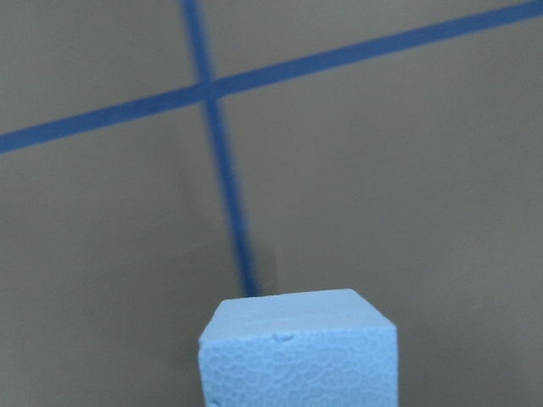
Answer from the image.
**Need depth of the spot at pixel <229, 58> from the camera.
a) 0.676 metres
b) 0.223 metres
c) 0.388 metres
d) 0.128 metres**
b

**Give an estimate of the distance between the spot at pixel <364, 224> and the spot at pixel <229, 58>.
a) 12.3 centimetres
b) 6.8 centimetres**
a

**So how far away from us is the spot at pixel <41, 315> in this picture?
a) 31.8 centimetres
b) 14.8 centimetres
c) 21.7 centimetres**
c

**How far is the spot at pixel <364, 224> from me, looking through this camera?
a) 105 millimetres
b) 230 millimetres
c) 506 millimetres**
b

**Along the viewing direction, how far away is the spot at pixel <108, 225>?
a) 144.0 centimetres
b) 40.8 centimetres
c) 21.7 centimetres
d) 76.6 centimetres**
c

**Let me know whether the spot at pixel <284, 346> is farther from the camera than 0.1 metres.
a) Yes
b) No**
a

